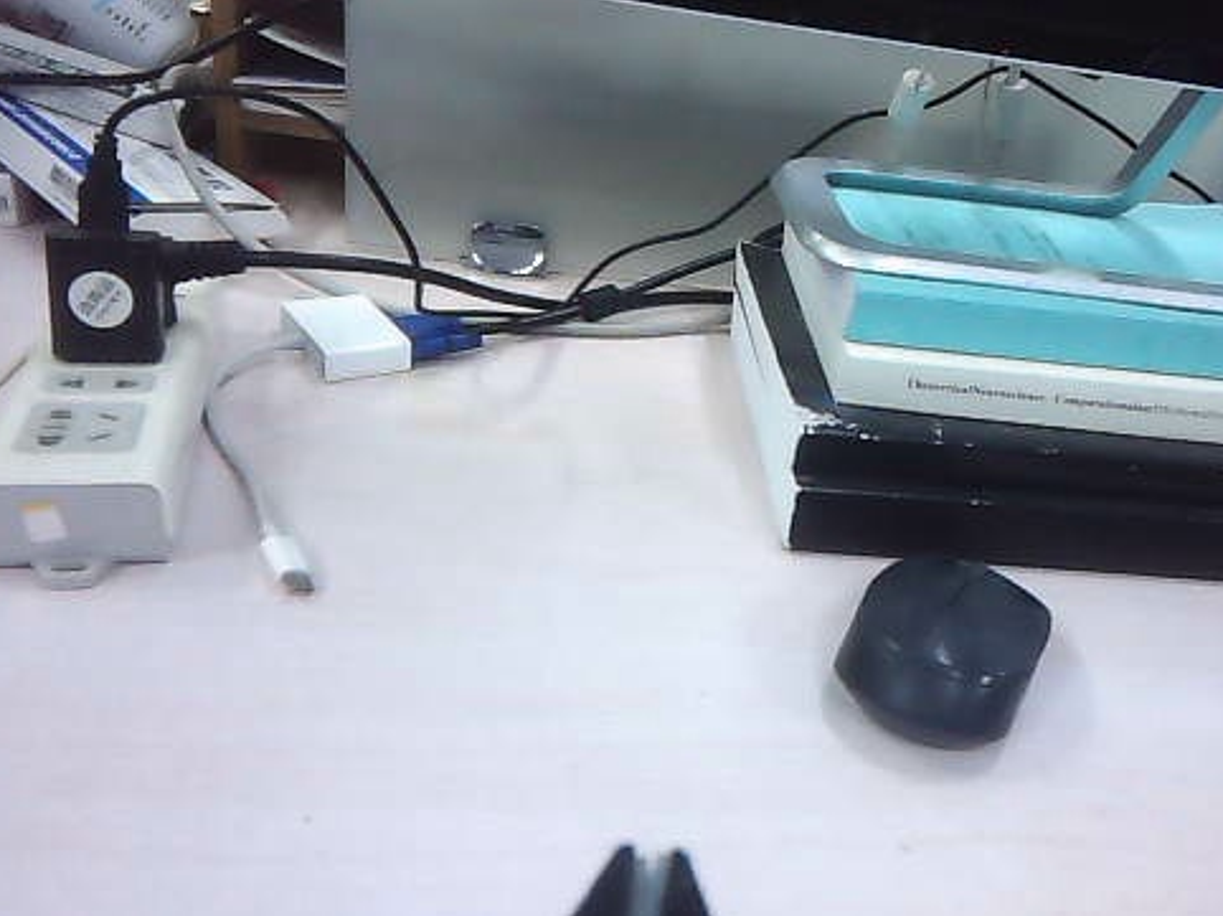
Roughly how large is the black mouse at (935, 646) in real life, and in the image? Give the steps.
Real size: about 3.6 cm
Opposite edges: (858, 612), (1025, 686)
Size in the image = sqrt((1025 - 858)^2 + (686 - 612)^2) = 183 px
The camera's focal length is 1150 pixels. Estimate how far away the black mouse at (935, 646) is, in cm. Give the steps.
Distance from the camera = focal length * real size / size in the image = 1150 * 3.6 / 183 = 22.6 cm
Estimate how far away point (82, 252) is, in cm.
23.5
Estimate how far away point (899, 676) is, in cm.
22.9
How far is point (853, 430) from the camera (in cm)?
27.9
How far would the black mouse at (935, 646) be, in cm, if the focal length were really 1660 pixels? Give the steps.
Distance from the camera = focal length * real size / size in the image = 1660 * 3.6 / 183 = 32.7 cm
